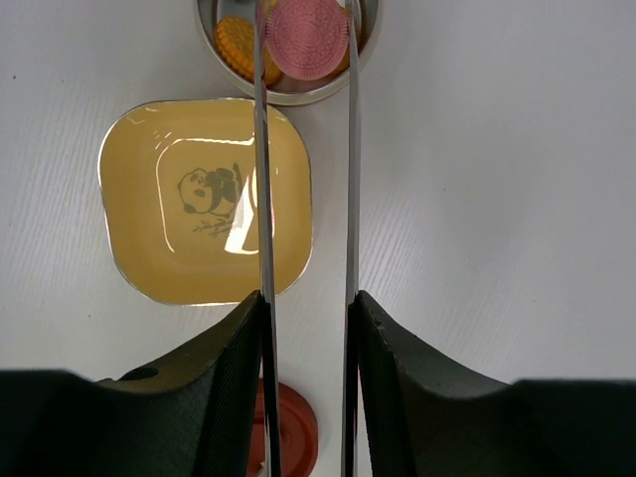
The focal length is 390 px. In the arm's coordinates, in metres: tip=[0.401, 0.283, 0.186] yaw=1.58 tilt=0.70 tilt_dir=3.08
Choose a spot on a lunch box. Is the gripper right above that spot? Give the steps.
Lunch box: at (298, 95)
Where the gripper would land: (299, 236)
Gap right in the picture ≈ -0.001 m
Gap up in the picture ≈ 0.093 m
Picture right, in the arm's axes = (cos(yaw), sin(yaw)) = (cos(1.58), sin(1.58)) = (-0.009, 1.000)
Picture up, in the arm's axes = (-sin(yaw), cos(yaw)) = (-1.000, -0.009)
Move = gap right × picture right + gap up × picture up = -0.001 × (-0.009, 1.000) + 0.093 × (-1.000, -0.009) = (-0.093, -0.002) m
New position = tip + move = (0.401, 0.283) + (-0.093, -0.002) = (0.308, 0.281) m
Length of the move = √((-0.093)² + (-0.002)²) = 0.093 m
Lined up (within 0.02 m)? 0.093 ≥ 0.02, so no
